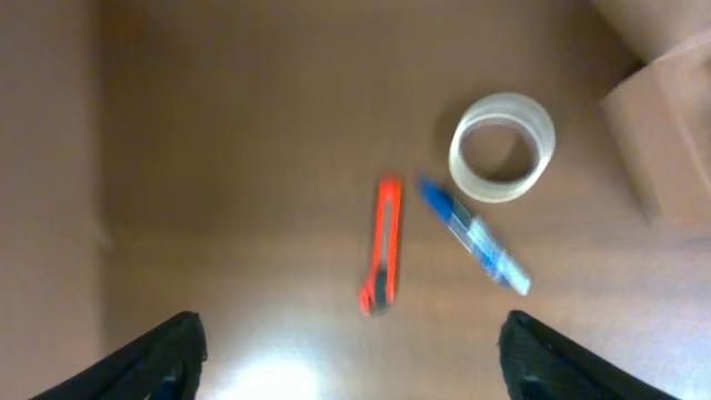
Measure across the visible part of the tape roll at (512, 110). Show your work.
Actual size ≈ 11.9 cm
Edge pixels: (475, 199), (526, 96)
Size in pixels = √((526 − 475)² + (199 − 96)²) = 115 px
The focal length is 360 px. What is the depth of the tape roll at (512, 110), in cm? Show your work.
Distance = focal length × actual size / size in pixels = 360 × 11.9 / 115 = 37.3 cm
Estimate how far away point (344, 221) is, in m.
0.433
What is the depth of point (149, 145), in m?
0.520
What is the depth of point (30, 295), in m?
0.460
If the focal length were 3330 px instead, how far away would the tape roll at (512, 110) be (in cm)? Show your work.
Distance = focal length × actual size / size in pixels = 3330 × 11.9 / 115 = 344.6 cm
